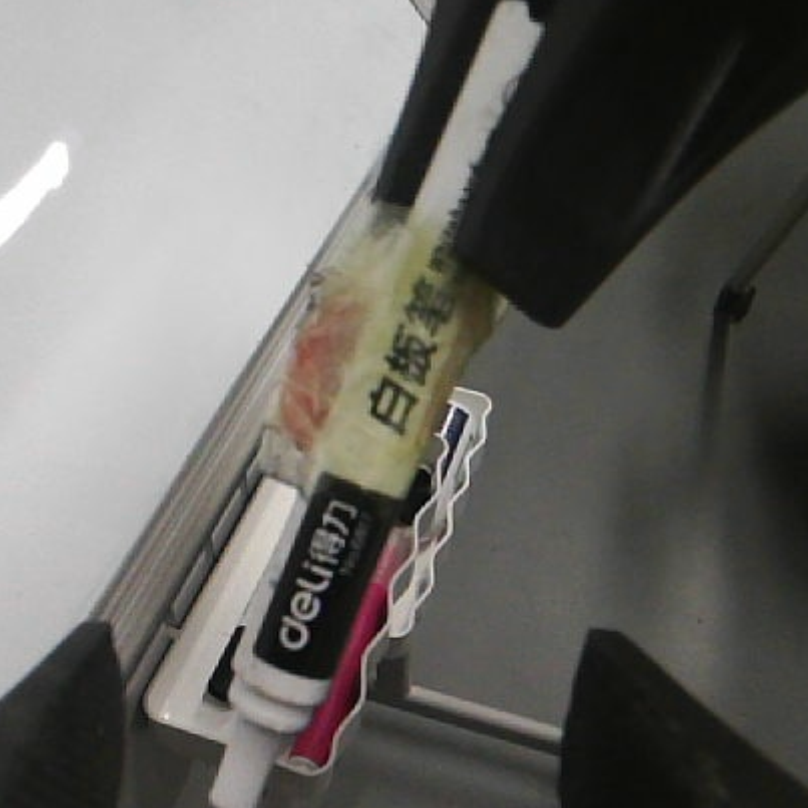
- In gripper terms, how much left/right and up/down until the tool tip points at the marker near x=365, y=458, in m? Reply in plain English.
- Getting the TCP in line with the marker near x=365, y=458 takes 0.004 metres to the right and 0.011 metres up.
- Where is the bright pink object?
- It is in the white wavy-edged tray beside the whiteboard.
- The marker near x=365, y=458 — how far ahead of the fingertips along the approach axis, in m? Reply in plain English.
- The marker near x=365, y=458 lies ahead of the gripper tips, along the gripper axis, by 0.045 metres.
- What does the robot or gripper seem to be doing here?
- It seems to be handling a whiteboard marker near a tray attached to a whiteboard.
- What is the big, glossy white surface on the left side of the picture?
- A whiteboard
